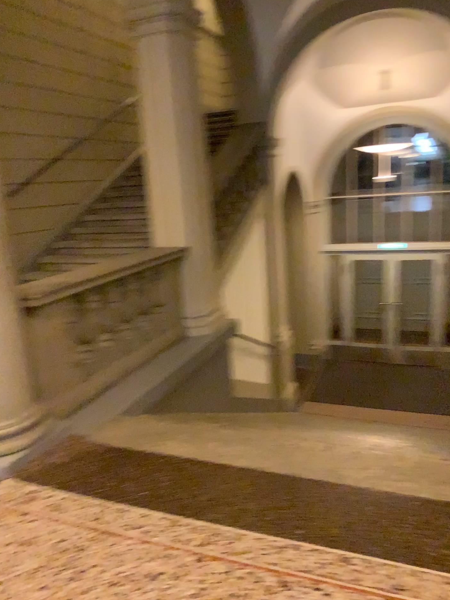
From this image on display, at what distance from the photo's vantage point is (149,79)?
4.51 meters

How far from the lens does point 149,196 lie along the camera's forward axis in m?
4.77

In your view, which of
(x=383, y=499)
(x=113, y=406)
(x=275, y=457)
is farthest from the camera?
(x=113, y=406)

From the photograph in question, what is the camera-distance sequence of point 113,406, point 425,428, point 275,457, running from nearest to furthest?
point 275,457
point 425,428
point 113,406

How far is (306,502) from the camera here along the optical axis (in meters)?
2.33

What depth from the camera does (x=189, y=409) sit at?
13.8 feet

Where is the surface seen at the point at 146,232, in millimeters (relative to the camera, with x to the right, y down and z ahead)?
(-753, -647, 4860)

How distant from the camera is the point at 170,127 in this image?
4.63 m

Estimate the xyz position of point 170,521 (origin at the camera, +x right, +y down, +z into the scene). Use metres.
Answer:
(-0.24, 0.98, 2.25)

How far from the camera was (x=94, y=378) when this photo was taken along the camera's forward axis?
3.80 meters

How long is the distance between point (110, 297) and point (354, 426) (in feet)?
7.02

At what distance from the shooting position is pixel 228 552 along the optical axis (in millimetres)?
2051

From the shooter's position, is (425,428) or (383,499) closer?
(383,499)

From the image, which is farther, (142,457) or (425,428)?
(425,428)

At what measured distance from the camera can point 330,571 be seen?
1925 mm

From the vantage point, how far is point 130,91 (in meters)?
4.61

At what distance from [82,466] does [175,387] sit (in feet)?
6.08

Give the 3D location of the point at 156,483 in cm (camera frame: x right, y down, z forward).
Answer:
(-34, 92, 254)

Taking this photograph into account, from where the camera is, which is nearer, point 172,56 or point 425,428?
point 425,428

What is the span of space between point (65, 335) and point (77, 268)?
509 millimetres

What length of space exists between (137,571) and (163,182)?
3496mm

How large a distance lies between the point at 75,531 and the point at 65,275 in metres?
1.80

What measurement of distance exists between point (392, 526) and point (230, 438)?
1065 millimetres
